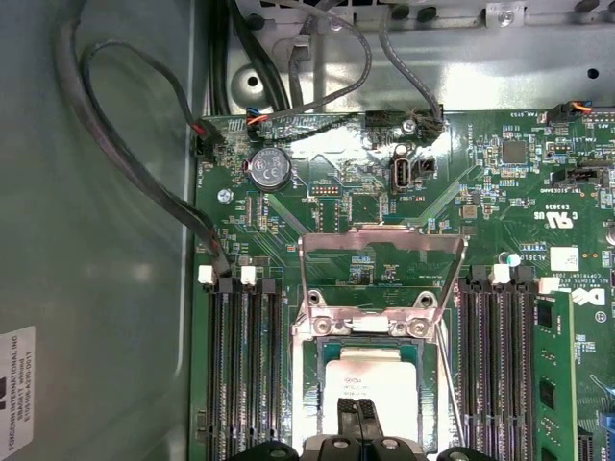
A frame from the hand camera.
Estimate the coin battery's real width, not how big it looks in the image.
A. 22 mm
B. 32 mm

A

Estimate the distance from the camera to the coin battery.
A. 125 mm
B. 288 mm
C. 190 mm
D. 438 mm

C

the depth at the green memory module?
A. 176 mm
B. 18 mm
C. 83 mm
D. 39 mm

A

